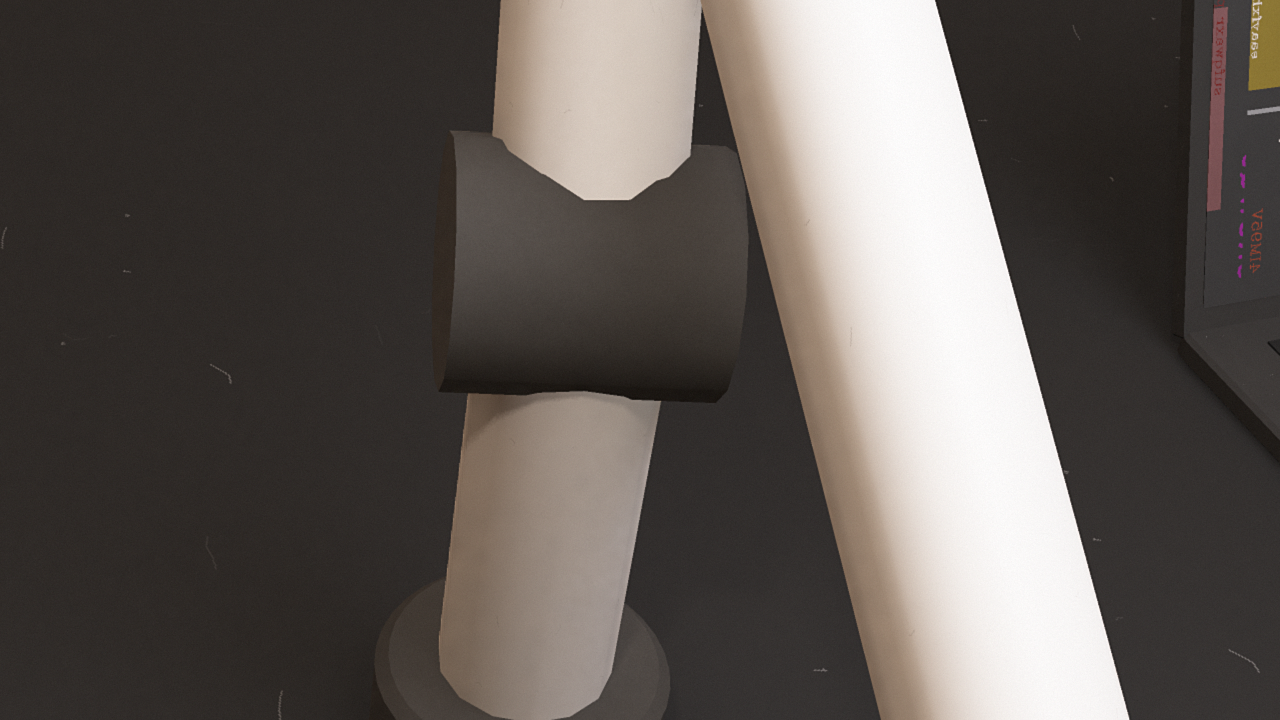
farther object (the point at (138, 502) | the point at (872, 175)): The point at (138, 502)
the point at (1077, 88) range from camera: 112.7 centimetres
the point at (1259, 396) depth estimate: 93.0 centimetres
camera depth of the point at (585, 524): 66.3 centimetres
the point at (100, 647) → the point at (1259, 396) length: 45.4 centimetres
depth at the point at (1226, 677): 81.7 centimetres
the point at (100, 647) depth from viewpoint: 75.7 centimetres
d(the point at (585, 524), the point at (1226, 677)): 27.3 centimetres
